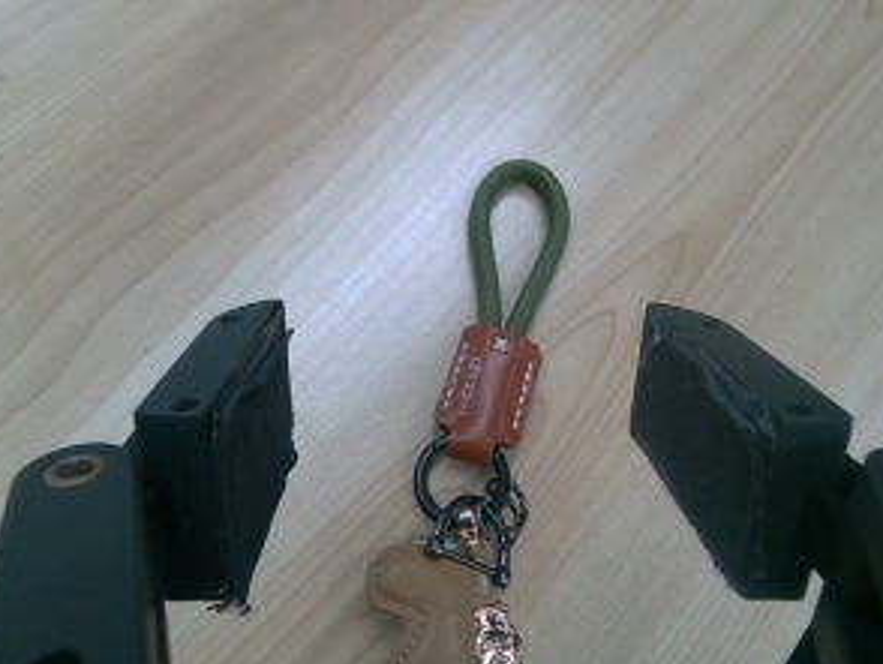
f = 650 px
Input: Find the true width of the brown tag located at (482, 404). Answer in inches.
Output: 1.0
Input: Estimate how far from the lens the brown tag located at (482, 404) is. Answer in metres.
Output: 0.187
